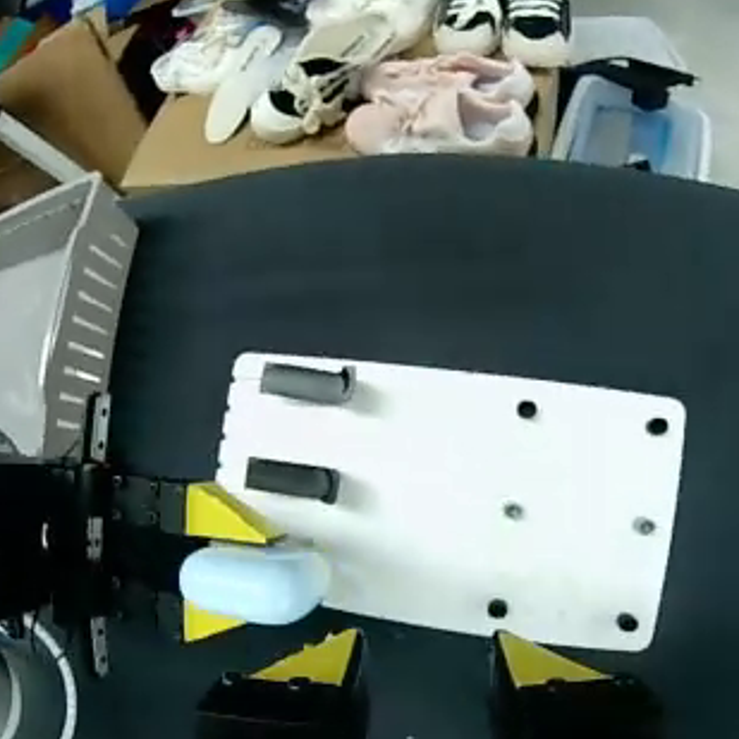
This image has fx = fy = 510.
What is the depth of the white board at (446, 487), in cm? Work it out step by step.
Physical span ≈ 15.7 cm
Endpoints: (430, 625), (460, 371)
Apparent span = √((460 − 430)² + (625 − 371)²) = 256 px
Distance = focal length × physical span / apparent span = 510 × 15.7 / 256 = 31.3 cm
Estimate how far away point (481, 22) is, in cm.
54.7
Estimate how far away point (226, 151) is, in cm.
65.0
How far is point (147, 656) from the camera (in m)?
0.338
